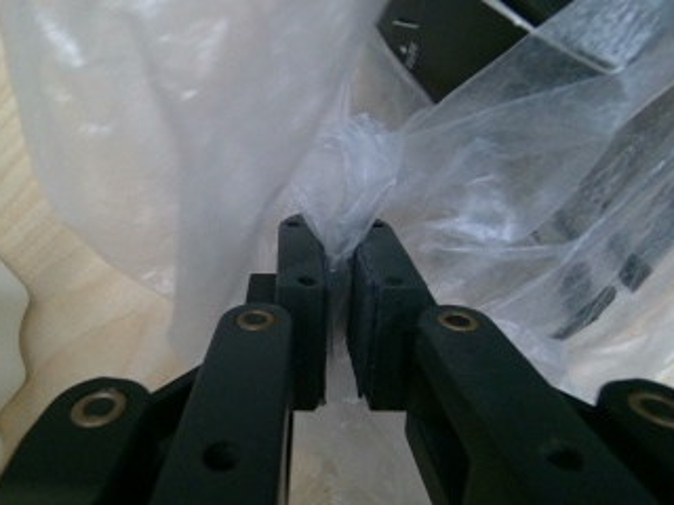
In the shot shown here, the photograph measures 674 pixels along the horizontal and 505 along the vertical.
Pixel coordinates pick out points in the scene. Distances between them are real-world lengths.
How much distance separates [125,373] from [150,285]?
0.080ft

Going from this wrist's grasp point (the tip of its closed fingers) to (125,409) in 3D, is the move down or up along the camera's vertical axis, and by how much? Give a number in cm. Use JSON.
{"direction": "down", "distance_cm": 1.8}

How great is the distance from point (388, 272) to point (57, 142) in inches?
3.96

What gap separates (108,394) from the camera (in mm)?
60

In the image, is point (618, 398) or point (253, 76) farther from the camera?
point (253, 76)

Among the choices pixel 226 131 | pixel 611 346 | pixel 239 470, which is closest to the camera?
pixel 239 470

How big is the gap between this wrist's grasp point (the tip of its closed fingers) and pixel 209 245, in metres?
0.034

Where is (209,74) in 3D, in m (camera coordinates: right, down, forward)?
(-0.036, -0.050, 0.126)

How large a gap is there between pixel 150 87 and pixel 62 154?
31 mm

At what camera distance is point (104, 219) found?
0.116 metres

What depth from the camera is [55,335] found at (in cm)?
11.9

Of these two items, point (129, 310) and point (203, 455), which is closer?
point (203, 455)

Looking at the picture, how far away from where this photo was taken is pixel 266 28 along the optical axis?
12.9cm

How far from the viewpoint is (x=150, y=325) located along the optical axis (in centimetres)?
11.9

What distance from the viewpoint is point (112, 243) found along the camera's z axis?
4.80 inches

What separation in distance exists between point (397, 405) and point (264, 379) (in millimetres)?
33

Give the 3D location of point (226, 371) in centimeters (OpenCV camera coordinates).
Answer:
(-1.6, 1.7, 6.3)

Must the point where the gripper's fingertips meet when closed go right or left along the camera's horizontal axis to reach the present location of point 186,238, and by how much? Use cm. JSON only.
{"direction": "left", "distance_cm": 3.9}

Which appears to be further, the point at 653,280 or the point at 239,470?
the point at 653,280

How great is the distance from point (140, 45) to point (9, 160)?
53mm

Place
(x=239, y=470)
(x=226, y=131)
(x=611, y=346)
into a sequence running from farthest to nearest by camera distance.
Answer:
(x=226, y=131), (x=611, y=346), (x=239, y=470)

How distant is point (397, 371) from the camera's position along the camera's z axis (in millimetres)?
84

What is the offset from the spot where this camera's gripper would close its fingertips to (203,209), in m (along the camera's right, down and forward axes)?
(-0.036, -0.013, 0.006)

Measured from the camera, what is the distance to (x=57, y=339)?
119 millimetres

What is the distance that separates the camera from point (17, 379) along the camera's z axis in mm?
113

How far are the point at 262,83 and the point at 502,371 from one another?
9.9 centimetres

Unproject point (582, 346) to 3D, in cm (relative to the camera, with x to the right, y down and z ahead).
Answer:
(5.3, 2.0, 10.4)
